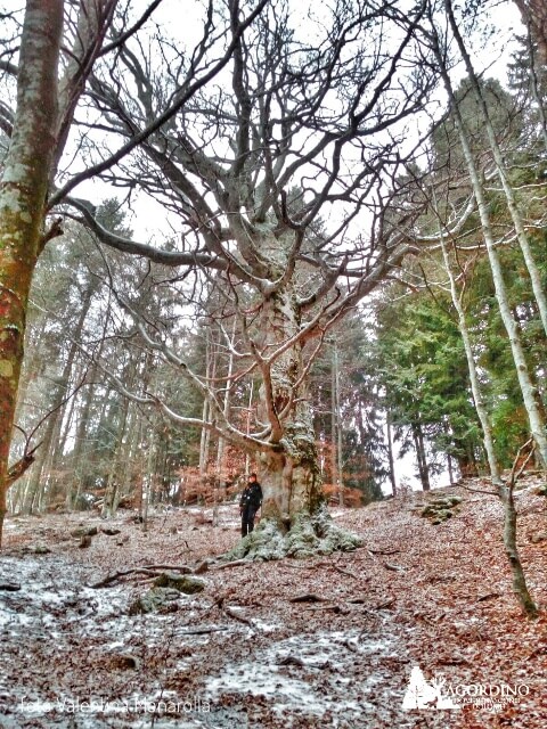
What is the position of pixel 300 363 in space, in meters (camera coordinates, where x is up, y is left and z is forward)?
(0.01, -0.53, 8.52)

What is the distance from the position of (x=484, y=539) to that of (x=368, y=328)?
52.2 ft

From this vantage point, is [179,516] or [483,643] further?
[179,516]

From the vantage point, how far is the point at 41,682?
2.69 meters

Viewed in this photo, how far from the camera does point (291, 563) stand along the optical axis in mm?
6570

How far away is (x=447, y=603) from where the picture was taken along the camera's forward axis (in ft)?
14.4

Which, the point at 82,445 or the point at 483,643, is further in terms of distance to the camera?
the point at 82,445

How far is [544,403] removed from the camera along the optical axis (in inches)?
451

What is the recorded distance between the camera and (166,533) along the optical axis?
44.6ft

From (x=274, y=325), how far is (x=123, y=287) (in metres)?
3.64

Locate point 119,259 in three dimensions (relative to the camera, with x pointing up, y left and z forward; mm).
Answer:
(2401, 3517, 9773)

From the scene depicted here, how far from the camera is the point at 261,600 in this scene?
15.9 feet

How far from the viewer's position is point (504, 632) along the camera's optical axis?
3402 millimetres

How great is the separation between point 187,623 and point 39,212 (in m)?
3.97

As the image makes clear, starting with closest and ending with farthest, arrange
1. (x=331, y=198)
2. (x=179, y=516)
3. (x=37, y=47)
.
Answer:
(x=37, y=47)
(x=331, y=198)
(x=179, y=516)

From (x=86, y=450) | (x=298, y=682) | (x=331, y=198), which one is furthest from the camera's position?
(x=86, y=450)

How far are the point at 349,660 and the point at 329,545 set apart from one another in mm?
4126

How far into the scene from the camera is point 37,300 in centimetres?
1439

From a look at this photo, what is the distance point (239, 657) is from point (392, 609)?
6.04 ft

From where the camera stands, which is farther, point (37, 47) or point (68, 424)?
point (68, 424)

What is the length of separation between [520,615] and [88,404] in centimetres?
1849

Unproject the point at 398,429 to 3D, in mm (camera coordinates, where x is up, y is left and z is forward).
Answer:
(-3211, -6115, 21031)

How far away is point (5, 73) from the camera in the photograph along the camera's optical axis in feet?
16.3
